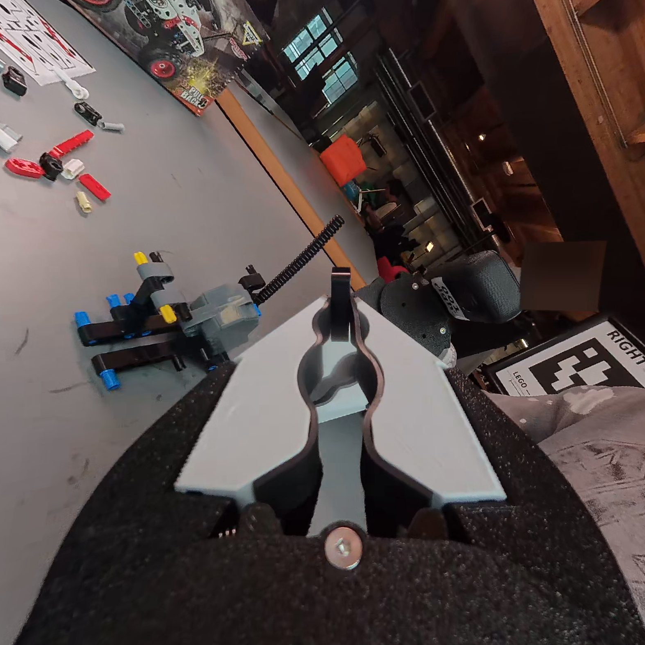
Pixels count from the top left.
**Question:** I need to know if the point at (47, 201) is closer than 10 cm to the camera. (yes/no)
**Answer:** No

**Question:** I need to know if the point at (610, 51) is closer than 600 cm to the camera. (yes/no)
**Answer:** Yes

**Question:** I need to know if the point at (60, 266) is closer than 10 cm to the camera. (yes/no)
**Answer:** No

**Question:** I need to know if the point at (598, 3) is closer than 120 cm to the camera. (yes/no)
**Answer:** No

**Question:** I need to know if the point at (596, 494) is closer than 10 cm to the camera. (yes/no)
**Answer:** No

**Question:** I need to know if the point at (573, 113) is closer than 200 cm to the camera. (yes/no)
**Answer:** No

